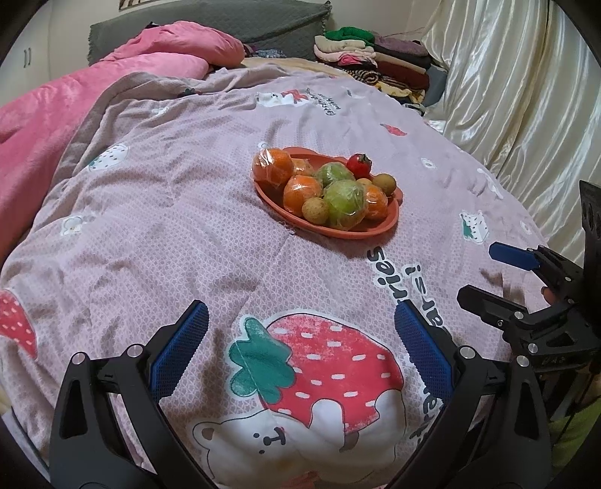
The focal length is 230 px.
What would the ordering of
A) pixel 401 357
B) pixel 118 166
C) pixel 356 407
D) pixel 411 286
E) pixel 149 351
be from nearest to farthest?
pixel 149 351 < pixel 356 407 < pixel 401 357 < pixel 411 286 < pixel 118 166

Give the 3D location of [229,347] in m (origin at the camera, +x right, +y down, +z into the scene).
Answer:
(-0.043, 0.065, 0.126)

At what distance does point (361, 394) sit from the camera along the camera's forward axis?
0.406 feet

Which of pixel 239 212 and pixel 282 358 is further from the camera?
pixel 239 212

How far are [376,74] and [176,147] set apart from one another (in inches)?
65.44

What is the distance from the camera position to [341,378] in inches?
5.18

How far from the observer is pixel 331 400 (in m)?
0.121

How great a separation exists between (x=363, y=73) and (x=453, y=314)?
1.653 m

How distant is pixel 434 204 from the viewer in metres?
0.260

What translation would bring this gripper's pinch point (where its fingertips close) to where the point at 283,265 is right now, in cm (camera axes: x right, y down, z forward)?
(-1.3, -1.6, 4.7)

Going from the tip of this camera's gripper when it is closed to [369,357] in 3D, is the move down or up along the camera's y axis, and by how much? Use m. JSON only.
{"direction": "down", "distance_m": 0.046}

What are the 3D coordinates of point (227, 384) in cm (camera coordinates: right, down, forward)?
(-4.3, 8.6, 11.4)

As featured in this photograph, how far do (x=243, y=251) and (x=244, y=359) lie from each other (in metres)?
0.083

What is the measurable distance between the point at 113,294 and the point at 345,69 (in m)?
1.772

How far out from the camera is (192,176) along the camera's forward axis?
0.225 meters

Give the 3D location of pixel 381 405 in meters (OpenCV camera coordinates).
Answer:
(0.053, 0.109, 0.118)

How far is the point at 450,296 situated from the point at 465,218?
13.8cm

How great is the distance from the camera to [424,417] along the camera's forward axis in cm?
11.3

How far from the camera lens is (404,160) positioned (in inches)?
12.97

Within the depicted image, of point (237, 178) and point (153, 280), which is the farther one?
point (237, 178)

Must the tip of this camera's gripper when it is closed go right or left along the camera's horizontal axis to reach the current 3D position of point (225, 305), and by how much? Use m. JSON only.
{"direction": "left", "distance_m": 0.049}

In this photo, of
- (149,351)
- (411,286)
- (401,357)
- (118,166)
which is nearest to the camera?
(149,351)

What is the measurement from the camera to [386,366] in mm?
136

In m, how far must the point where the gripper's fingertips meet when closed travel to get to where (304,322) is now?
0.031

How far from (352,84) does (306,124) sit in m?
0.596

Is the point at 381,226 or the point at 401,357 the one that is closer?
the point at 401,357

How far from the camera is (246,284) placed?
0.159 meters
